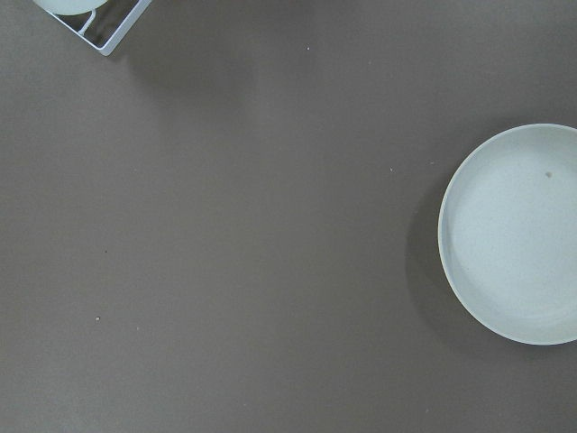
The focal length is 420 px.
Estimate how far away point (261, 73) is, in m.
0.391
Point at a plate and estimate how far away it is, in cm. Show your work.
Position in the image: (508, 218)
Edge pixels: (507, 131), (507, 337)
Size in pixels = 337 - 131 = 206 px
Physical size ~ 19.1 cm
Distance = focal length * physical size / size in pixels = 420 * 19.1 / 206 = 38.9 cm
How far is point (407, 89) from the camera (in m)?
0.396
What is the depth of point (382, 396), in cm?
39.3
